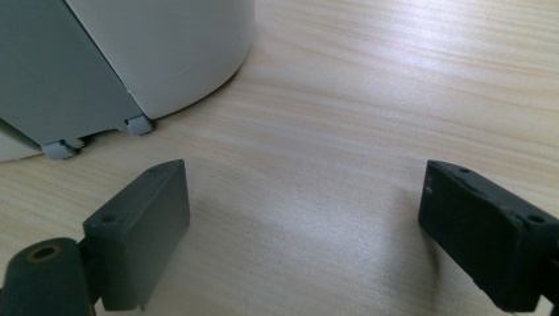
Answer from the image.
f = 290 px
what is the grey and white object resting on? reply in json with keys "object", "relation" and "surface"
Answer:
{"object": "grey and white object", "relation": "on", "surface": "light wood-grain surface"}
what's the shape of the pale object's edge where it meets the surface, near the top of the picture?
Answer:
rounded, curved
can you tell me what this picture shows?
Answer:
two black gripper fingers are held open over a light wood-grain surface, with part of a grey and white object at the upper left.
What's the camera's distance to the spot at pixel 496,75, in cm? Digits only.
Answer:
13.6
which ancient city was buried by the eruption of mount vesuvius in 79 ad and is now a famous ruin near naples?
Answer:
pompeii
